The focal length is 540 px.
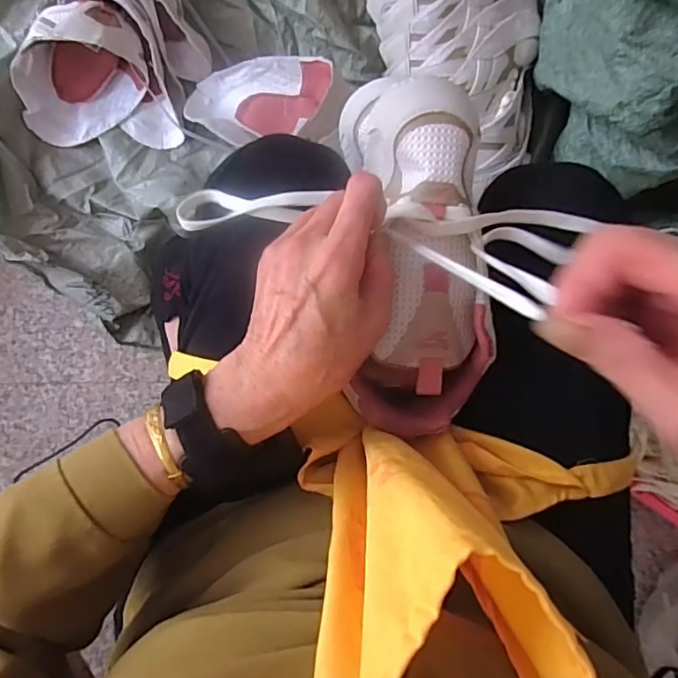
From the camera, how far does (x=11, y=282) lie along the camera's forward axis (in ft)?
2.279

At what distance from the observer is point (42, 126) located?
2.179 ft

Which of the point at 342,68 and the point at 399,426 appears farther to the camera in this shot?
the point at 342,68

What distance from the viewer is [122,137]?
26.86 inches

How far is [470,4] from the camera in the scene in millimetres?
600

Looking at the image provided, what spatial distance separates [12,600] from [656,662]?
773mm

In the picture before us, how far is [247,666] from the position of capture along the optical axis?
225mm

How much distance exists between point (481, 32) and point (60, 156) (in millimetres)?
552

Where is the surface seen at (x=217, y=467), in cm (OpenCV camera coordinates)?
(-8.2, 8.3, 35.8)

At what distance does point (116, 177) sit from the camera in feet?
2.223

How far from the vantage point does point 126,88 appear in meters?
0.664

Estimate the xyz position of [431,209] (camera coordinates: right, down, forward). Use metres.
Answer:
(0.057, -0.081, 0.332)

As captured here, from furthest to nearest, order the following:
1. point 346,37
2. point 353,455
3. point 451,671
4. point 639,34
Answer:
point 346,37 > point 639,34 > point 353,455 > point 451,671

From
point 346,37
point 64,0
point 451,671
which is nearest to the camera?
point 451,671

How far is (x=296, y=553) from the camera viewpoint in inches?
12.28

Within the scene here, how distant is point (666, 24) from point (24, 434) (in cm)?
86.9

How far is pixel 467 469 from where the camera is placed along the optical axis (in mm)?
339

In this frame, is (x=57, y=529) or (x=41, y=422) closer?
(x=57, y=529)

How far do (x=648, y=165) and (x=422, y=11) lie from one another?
0.997ft

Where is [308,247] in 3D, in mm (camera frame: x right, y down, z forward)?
(-16, -49, 279)

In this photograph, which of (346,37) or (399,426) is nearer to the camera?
(399,426)

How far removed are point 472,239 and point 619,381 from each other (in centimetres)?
13.9

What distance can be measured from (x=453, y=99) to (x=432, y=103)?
16mm
